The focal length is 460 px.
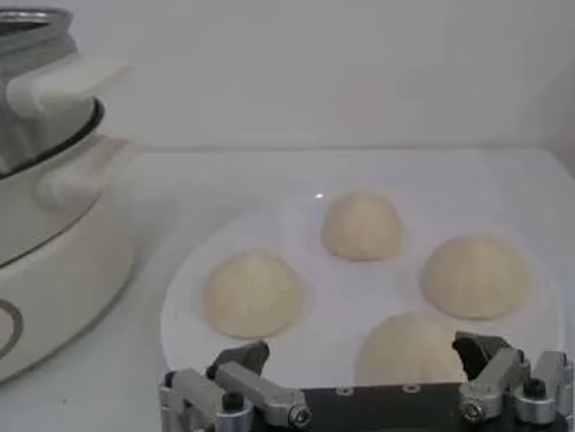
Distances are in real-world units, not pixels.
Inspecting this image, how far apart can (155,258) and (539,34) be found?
53.0 centimetres

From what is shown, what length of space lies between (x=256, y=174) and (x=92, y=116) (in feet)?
0.89

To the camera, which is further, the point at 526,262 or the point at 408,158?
the point at 408,158

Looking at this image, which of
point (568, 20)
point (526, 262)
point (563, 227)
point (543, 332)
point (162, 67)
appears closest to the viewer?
point (543, 332)

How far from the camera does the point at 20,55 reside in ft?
1.02

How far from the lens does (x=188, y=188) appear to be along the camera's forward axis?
607mm

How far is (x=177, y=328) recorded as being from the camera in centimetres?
34.8

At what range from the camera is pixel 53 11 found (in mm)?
403

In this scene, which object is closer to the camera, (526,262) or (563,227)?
(526,262)

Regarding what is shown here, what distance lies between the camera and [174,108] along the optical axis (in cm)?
68.6

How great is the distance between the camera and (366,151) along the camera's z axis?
66.5cm

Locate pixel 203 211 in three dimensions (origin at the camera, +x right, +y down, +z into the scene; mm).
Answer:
(-96, -5, 551)

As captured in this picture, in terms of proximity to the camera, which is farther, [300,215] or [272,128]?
[272,128]

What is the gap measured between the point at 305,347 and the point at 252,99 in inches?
16.46

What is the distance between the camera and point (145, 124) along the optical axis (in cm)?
70.7

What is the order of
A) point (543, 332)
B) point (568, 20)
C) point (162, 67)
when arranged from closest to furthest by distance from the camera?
point (543, 332) → point (568, 20) → point (162, 67)

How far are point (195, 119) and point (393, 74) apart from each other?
289 mm

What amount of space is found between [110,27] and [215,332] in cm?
47.0

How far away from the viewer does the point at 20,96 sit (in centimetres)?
29.7

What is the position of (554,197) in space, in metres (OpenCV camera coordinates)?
(0.314, -0.023, 0.508)

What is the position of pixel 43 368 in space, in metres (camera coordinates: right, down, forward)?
(-0.182, 0.115, 0.358)

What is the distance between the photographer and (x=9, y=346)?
345 mm

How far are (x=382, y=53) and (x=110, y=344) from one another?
46.7cm
